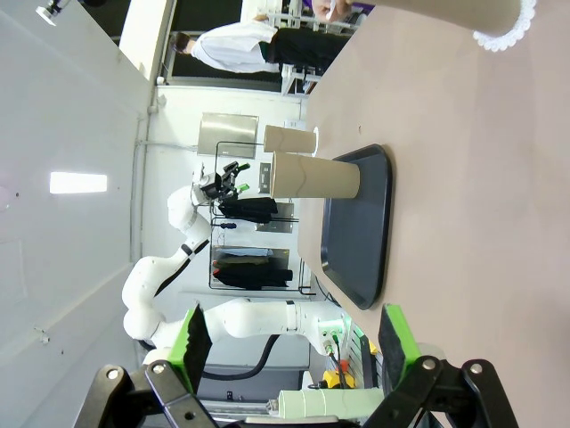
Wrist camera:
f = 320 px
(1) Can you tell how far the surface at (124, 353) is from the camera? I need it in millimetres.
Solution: 3488 millimetres.
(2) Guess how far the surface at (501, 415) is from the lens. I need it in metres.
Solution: 0.063 metres.
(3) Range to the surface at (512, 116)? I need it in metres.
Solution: 0.214 metres.
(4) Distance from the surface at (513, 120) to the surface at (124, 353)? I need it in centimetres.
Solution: 435.0 centimetres.
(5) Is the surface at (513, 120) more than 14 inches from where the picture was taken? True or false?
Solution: False.
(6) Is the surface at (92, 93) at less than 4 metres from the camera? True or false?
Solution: True.
